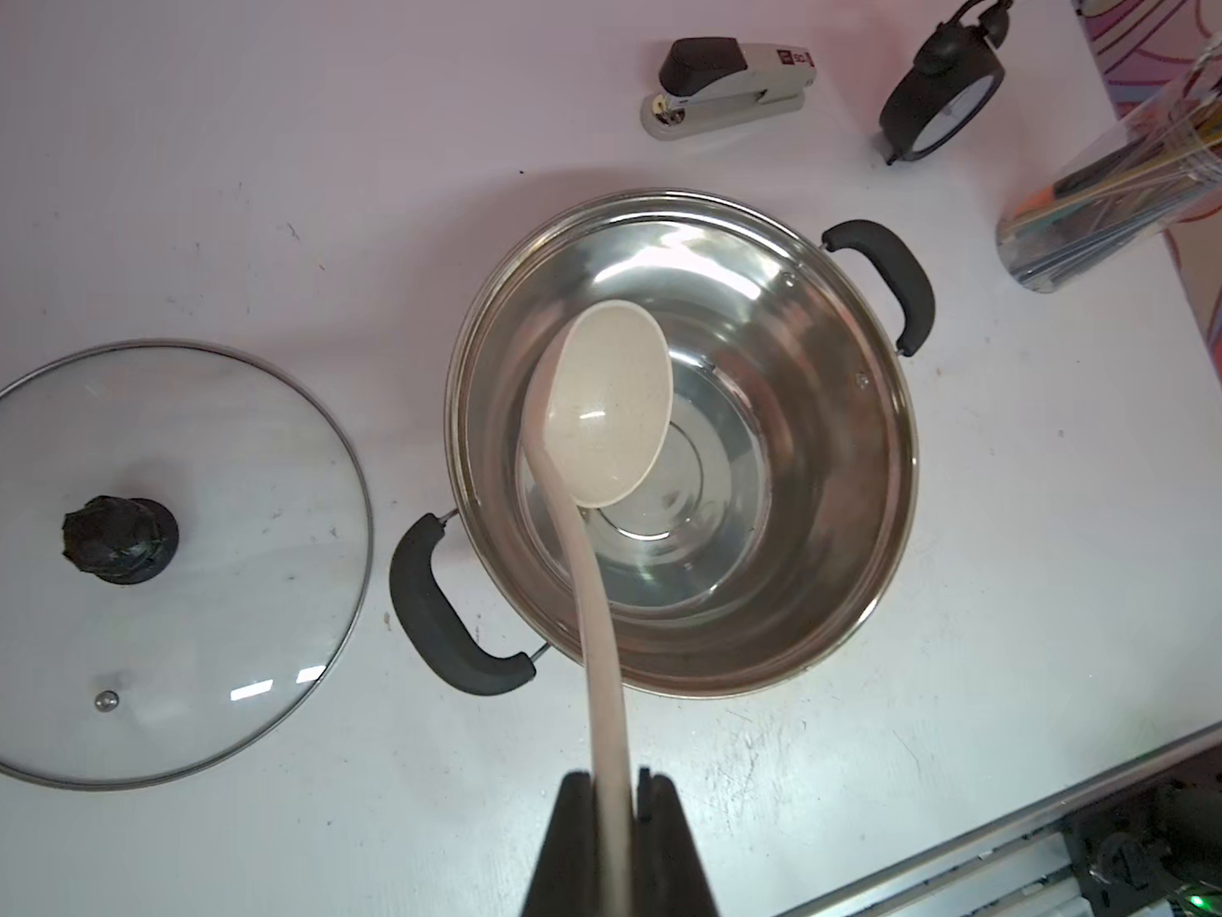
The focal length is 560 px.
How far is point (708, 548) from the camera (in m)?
0.409
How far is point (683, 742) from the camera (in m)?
0.379
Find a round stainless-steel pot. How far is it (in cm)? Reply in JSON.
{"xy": [892, 485], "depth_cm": 32.7}
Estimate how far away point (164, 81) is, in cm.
39.1
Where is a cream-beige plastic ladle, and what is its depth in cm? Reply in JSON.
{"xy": [604, 414], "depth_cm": 25.9}
